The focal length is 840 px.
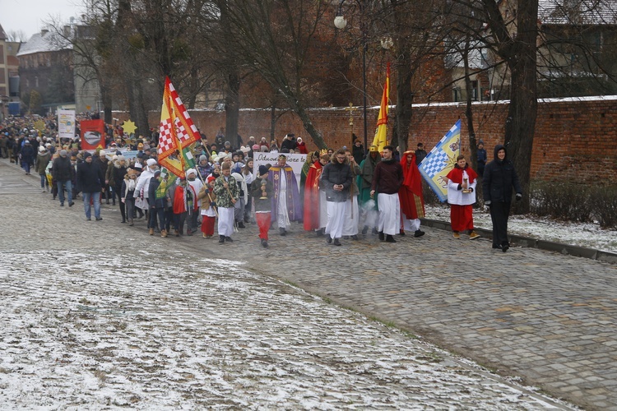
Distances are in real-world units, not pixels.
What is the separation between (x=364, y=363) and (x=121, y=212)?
14.5 meters

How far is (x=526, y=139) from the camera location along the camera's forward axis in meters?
18.9

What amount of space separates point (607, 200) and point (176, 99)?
9.11 meters

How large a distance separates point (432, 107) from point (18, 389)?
27456mm

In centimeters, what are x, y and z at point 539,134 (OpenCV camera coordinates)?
(719, -222, 2605)

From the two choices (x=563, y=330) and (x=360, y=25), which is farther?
(x=360, y=25)

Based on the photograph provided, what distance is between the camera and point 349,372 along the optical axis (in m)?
7.11

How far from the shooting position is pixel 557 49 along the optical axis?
19.0 metres

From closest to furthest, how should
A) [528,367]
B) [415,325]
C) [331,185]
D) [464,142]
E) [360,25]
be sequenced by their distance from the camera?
[528,367] < [415,325] < [331,185] < [360,25] < [464,142]

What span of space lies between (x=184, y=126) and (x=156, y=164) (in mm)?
1617

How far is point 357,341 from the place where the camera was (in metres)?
8.35

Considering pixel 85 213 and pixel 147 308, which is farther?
pixel 85 213

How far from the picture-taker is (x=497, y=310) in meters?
9.76

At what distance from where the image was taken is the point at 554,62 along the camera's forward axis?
62.3ft

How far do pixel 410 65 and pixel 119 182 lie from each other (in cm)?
856

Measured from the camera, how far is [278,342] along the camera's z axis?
8.09 m

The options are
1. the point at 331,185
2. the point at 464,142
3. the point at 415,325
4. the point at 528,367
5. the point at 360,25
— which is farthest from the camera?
the point at 464,142

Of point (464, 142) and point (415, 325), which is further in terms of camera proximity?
point (464, 142)

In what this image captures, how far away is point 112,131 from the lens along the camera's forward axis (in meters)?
46.0

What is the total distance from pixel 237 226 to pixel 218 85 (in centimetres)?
1917

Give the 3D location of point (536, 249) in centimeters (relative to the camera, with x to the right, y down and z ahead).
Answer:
(402, 77, 1471)

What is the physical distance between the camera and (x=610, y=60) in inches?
951

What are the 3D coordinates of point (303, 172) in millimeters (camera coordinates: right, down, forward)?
(-98, -722, 18125)
